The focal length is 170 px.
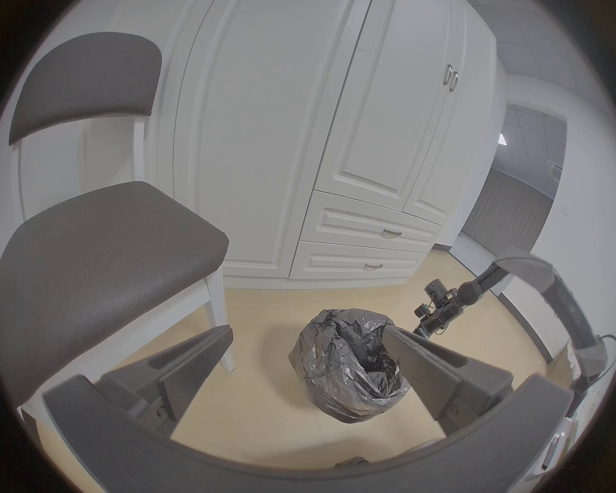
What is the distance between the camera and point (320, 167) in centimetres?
44.9

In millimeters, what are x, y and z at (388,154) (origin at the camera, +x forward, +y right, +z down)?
(468, 267, -303)

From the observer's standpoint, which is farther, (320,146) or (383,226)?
(383,226)

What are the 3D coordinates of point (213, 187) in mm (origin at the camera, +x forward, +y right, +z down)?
(404, -257, -163)

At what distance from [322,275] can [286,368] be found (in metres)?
0.390

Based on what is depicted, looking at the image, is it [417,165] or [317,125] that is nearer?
[317,125]

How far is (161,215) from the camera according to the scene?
181mm

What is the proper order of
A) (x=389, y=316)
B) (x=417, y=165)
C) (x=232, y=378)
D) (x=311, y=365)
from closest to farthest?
(x=311, y=365), (x=232, y=378), (x=417, y=165), (x=389, y=316)

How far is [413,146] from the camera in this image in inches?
18.40

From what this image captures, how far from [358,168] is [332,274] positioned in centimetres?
44.5

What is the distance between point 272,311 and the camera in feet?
2.000

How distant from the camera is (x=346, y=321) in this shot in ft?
1.170

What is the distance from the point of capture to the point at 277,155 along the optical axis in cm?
40.2

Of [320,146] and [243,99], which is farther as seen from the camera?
[320,146]

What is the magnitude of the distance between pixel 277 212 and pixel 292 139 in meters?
0.213

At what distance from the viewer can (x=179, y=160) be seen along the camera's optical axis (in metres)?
0.335

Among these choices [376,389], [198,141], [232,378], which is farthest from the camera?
[232,378]

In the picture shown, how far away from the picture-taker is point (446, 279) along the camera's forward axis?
1.222m

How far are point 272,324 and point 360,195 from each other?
0.548 metres

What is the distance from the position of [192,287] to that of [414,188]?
0.746m

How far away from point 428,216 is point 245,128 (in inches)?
32.33

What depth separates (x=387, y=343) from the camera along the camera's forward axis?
8.0 cm

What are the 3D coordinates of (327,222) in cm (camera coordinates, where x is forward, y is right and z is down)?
(56.1, 7.1, -8.4)
